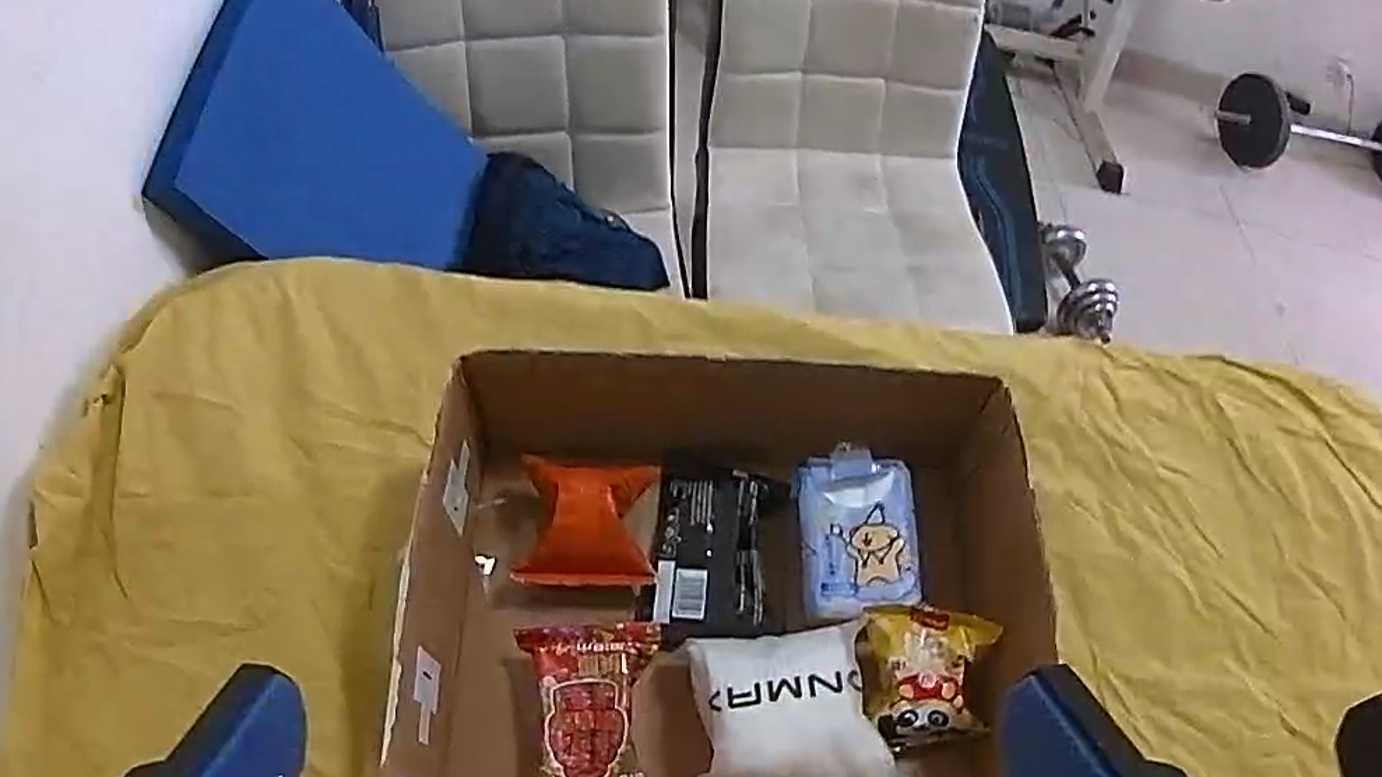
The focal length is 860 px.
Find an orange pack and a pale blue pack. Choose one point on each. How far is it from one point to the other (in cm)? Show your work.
Orange pack: pixel (583, 538), depth ~ 48.7 cm
Pale blue pack: pixel (857, 538), depth ~ 49.9 cm
Difference across the image ~ 16.2 cm
Depth difference = 49.9 - 48.7 = 1.2 cm
Straight-line distance = sqrt(difference across the image**2 + depth difference**2) = sqrt(16.2**2 + 1.2**2) = 16.2 cm
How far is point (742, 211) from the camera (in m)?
1.157
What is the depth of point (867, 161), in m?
1.225
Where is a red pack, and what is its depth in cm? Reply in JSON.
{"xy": [587, 716], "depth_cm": 44.9}
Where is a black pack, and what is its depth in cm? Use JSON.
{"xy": [713, 555], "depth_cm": 51.6}
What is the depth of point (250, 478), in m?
0.537
